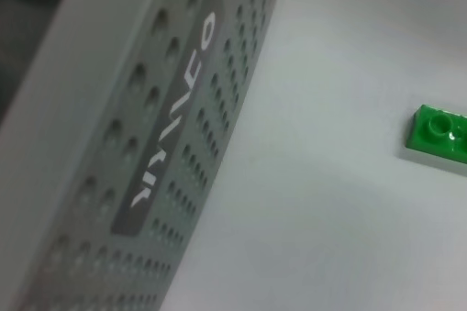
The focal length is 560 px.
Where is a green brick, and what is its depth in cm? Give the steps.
Location: (441, 133)
Opposite edges: (448, 158), (460, 115)
Size in pixels = √((460 - 448)² + (158 - 115)²) = 45 px
Actual size ≈ 1.7 cm
Distance from the camera = focal length · actual size / size in pixels = 560 · 1.7 / 45 = 21.2 cm
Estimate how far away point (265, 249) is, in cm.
21.7
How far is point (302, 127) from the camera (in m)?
0.226
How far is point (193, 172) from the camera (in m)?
0.169
